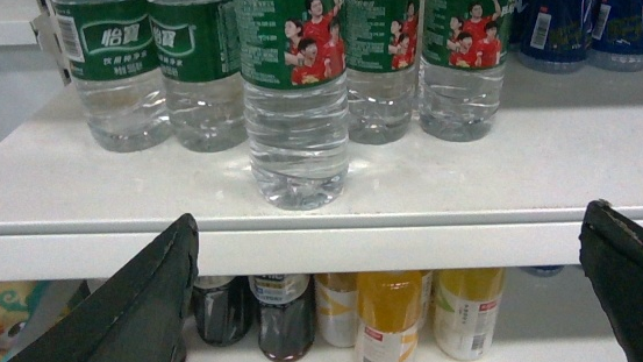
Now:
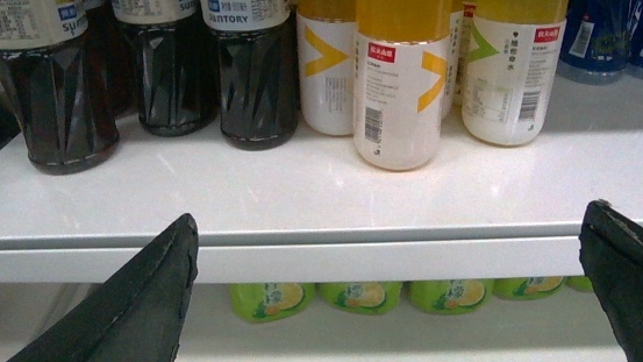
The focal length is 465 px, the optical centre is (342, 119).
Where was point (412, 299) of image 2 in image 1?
out of view
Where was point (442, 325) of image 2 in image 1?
out of view
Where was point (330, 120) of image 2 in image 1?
[339, 345]
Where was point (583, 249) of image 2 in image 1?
on the gripper
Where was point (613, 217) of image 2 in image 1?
on the gripper
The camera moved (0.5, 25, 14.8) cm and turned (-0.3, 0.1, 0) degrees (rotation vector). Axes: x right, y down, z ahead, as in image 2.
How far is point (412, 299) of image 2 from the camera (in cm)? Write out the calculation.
Match in image 1: out of view, so can't triangulate
Depth ≈ 52.5 cm
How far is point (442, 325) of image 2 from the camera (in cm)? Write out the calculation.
Match in image 1: out of view, so can't triangulate
Depth ≈ 51.2 cm
